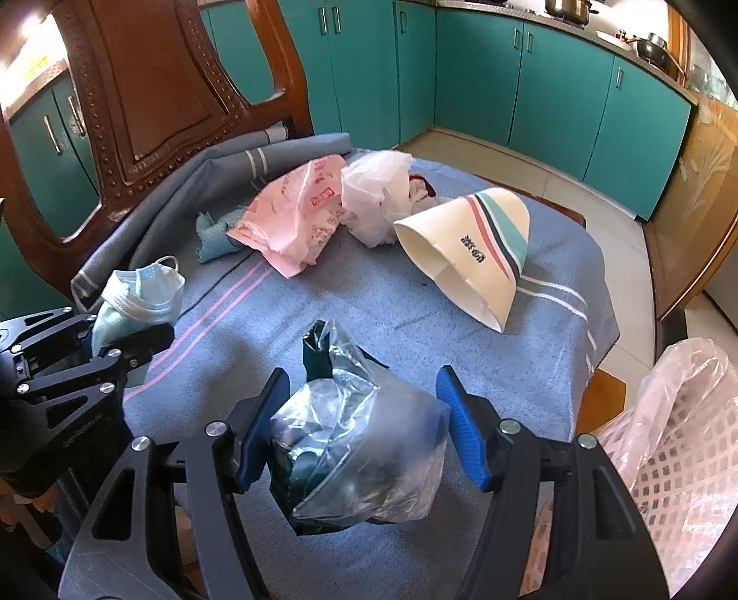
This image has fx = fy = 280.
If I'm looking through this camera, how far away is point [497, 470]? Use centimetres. It's about 6.1 cm away.
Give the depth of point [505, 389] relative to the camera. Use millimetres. About 146 mm.
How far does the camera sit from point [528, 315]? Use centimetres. About 17.2 cm.
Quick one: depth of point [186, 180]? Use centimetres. That's 23.5 cm.
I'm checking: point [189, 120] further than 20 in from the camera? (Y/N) N
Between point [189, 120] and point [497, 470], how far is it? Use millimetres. Looks like 376 mm.
